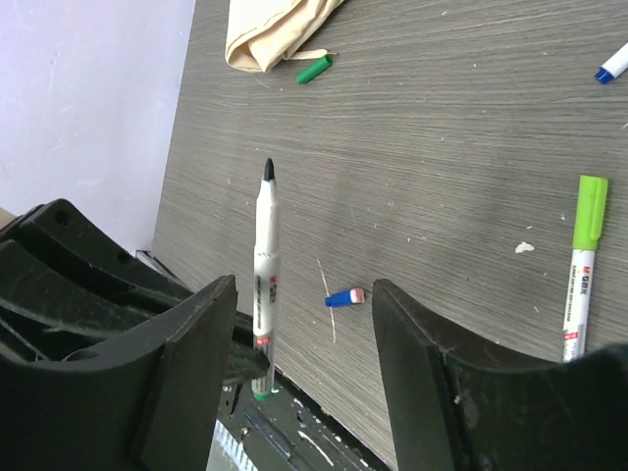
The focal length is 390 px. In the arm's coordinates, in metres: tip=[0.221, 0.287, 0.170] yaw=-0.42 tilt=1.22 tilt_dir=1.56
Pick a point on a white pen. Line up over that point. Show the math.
White pen: pixel (267, 262)
Where the gripper would land: (482, 292)
Error right in the image ≈ -0.002 m
Error up in the image ≈ 0.009 m
Image right, in the arm's axes = (cos(yaw), sin(yaw)) = (cos(-0.42), sin(-0.42)) = (0.913, -0.408)
Image up, in the arm's axes = (-sin(yaw), cos(yaw)) = (0.408, 0.913)
Move = error right · image right + error up · image up = -0.002 · (0.913, -0.408) + 0.009 · (0.408, 0.913) = (0.002, 0.009) m
New position = tip + move = (0.221, 0.287) + (0.002, 0.009) = (0.223, 0.296) m
Distance to move = √(0.002² + 0.009²) = 0.009 m
Lined up before moving (within 0.02 m)? 0.009 < 0.02, so yes
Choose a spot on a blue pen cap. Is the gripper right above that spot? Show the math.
Blue pen cap: pixel (602, 76)
Where the gripper would land: (482, 292)
Error right in the image ≈ 0.079 m
Error up in the image ≈ 0.114 m
Image right, in the arm's axes = (cos(yaw), sin(yaw)) = (cos(-0.42), sin(-0.42)) = (0.913, -0.408)
Image up, in the arm's axes = (-sin(yaw), cos(yaw)) = (0.408, 0.913)
Move = error right · image right + error up · image up = 0.079 · (0.913, -0.408) + 0.114 · (0.408, 0.913) = (0.119, 0.072) m
New position = tip + move = (0.221, 0.287) + (0.119, 0.072) = (0.340, 0.359) m
Distance to move = √(0.119² + 0.072²) = 0.139 m
Lined up (within 0.02 m)? 0.139 ≥ 0.02, so no
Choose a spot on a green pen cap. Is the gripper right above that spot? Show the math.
Green pen cap: pixel (594, 186)
Where the gripper would land: (482, 292)
Error right in the image ≈ 0.070 m
Error up in the image ≈ 0.054 m
Image right, in the arm's axes = (cos(yaw), sin(yaw)) = (cos(-0.42), sin(-0.42)) = (0.913, -0.408)
Image up, in the arm's axes = (-sin(yaw), cos(yaw)) = (0.408, 0.913)
Move = error right · image right + error up · image up = 0.070 · (0.913, -0.408) + 0.054 · (0.408, 0.913) = (0.086, 0.021) m
New position = tip + move = (0.221, 0.287) + (0.086, 0.021) = (0.307, 0.308) m
Distance to move = √(0.086² + 0.021²) = 0.089 m
Lined up (within 0.02 m)? 0.089 ≥ 0.02, so no
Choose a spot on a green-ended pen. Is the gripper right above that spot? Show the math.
Green-ended pen: pixel (310, 73)
Where the gripper would land: (482, 292)
Error right in the image ≈ -0.145 m
Error up in the image ≈ 0.221 m
Image right, in the arm's axes = (cos(yaw), sin(yaw)) = (cos(-0.42), sin(-0.42)) = (0.913, -0.408)
Image up, in the arm's axes = (-sin(yaw), cos(yaw)) = (0.408, 0.913)
Move = error right · image right + error up · image up = -0.145 · (0.913, -0.408) + 0.221 · (0.408, 0.913) = (-0.042, 0.261) m
New position = tip + move = (0.221, 0.287) + (-0.042, 0.261) = (0.179, 0.548) m
Distance to move = √((-0.042)² + 0.261²) = 0.264 m
Lined up (within 0.02 m)? 0.264 ≥ 0.02, so no
